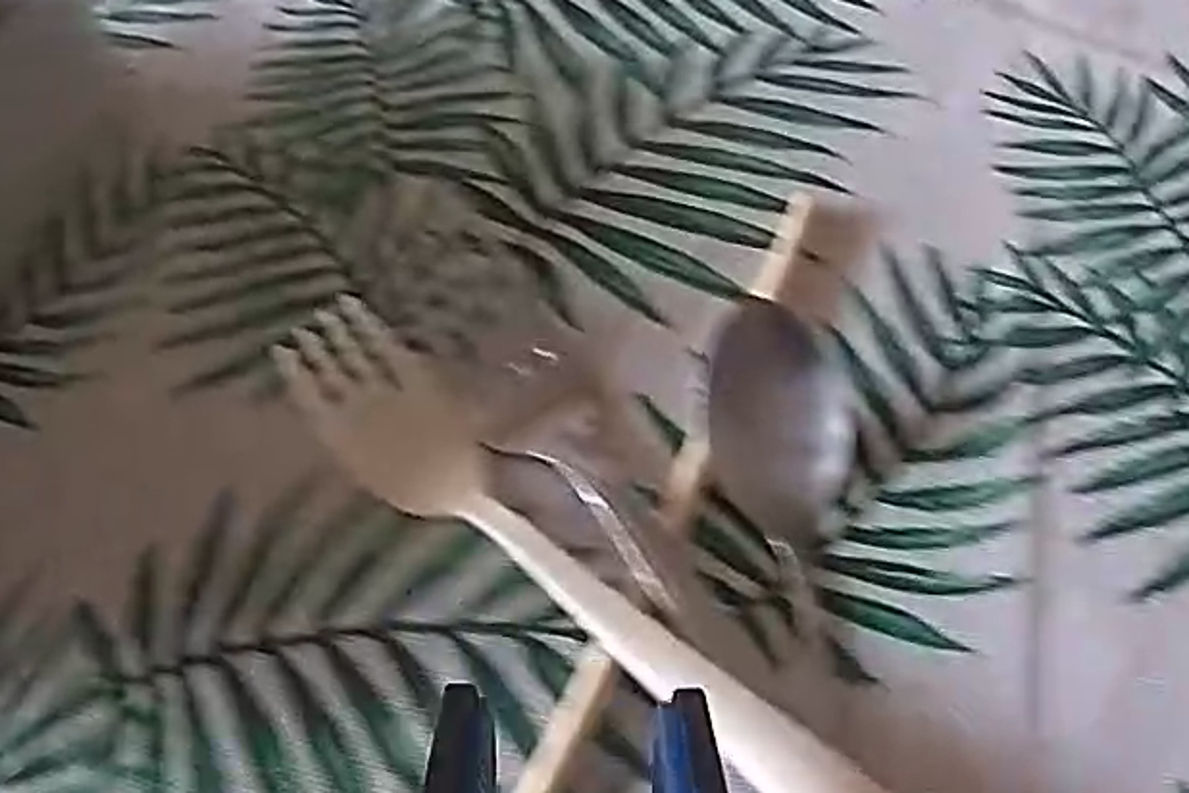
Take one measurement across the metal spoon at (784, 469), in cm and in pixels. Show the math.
Actual span: about 2.7 cm
Opposite edges: (714, 469), (851, 469)
Span in the image = 851 - 714 = 137 px
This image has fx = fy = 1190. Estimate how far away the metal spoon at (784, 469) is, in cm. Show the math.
Depth = focal length * actual span / span in the image = 1190 * 2.7 / 137 = 23.5 cm
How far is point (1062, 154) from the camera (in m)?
0.27
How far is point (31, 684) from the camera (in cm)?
21.7
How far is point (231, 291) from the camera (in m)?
0.27
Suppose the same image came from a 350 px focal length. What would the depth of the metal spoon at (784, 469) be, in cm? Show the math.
Depth = focal length * actual span / span in the image = 350 * 2.7 / 137 = 6.9 cm
